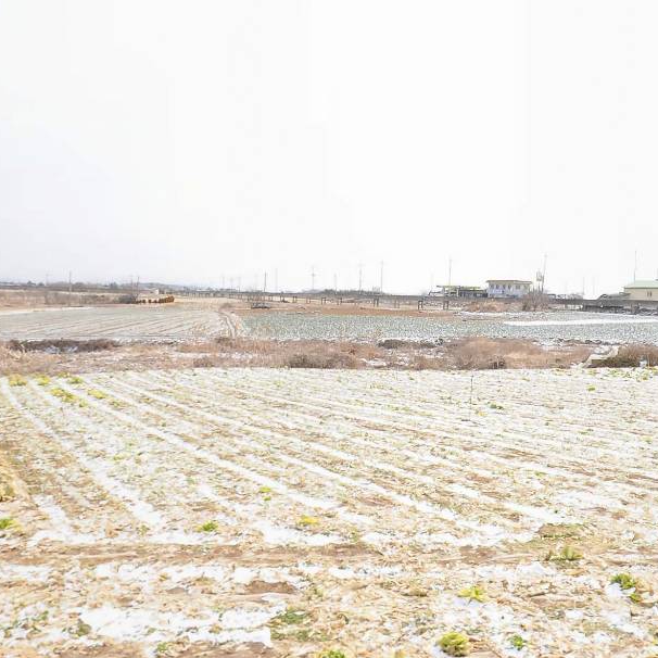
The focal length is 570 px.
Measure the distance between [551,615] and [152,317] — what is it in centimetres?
5904

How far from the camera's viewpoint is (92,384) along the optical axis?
19783 mm

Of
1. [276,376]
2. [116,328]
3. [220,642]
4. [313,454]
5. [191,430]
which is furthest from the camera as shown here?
[116,328]

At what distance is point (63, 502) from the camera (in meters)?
8.33

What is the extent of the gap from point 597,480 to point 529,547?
9.02 ft

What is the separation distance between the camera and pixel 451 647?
4243 mm

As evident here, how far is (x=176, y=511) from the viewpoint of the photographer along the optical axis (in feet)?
25.1

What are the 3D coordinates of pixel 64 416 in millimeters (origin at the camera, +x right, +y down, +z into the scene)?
(-5778, 2070, 14379)

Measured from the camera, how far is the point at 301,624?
482cm

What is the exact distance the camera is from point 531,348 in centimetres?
2987

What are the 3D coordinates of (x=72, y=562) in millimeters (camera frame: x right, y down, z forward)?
(-2510, 2423, 6385)

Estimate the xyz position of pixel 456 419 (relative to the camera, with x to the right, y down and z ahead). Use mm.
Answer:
(3032, 2145, 12739)

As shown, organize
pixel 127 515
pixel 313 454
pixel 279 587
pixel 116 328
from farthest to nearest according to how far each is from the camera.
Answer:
1. pixel 116 328
2. pixel 313 454
3. pixel 127 515
4. pixel 279 587

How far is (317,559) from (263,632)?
1348 millimetres

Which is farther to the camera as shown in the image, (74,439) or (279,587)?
(74,439)

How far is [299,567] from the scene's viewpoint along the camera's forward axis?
5909mm

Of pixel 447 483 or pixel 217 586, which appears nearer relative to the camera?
pixel 217 586

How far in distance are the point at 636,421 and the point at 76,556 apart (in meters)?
11.0

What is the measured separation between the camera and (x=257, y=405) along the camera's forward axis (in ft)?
50.9

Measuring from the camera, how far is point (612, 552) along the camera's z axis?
18.5ft

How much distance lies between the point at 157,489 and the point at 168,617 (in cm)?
364

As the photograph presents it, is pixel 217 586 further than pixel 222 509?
No

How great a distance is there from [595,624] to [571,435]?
6.94 meters
